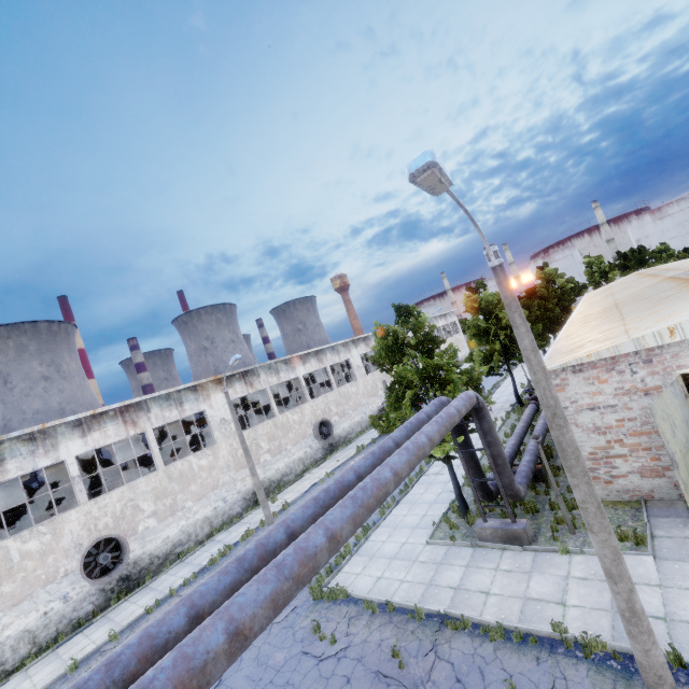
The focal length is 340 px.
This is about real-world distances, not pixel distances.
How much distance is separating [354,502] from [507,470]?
8233 millimetres

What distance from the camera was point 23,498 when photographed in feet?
97.1

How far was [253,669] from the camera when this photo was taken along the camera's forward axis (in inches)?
411

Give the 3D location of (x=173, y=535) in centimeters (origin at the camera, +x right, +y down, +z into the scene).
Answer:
(-1042, 1167, 2103)

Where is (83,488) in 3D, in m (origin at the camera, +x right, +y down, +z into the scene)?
(-14.07, 7.74, 18.56)

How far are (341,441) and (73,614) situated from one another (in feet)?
71.7

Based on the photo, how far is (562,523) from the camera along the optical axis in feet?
38.7

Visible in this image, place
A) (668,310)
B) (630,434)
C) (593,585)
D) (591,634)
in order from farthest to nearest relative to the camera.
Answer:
(668,310), (630,434), (593,585), (591,634)

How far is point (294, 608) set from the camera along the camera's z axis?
40.9 feet

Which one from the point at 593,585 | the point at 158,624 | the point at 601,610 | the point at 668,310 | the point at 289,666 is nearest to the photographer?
the point at 158,624

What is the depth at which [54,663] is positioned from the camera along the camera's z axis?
14578 millimetres

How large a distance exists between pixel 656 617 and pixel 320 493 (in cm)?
814

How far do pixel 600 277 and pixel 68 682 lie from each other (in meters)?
90.8

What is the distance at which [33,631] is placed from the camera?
51.8ft

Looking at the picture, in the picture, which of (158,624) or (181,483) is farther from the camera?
(181,483)

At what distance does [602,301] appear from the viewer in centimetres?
2727

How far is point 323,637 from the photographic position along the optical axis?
34.6ft

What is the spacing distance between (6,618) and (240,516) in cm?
1189

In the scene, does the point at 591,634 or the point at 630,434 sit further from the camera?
the point at 630,434

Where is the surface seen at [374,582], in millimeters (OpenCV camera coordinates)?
(1061, 8550, 12352)

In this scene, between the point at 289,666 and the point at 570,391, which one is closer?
the point at 289,666

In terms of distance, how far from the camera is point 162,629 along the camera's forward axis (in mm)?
4527

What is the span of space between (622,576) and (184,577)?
18491 mm
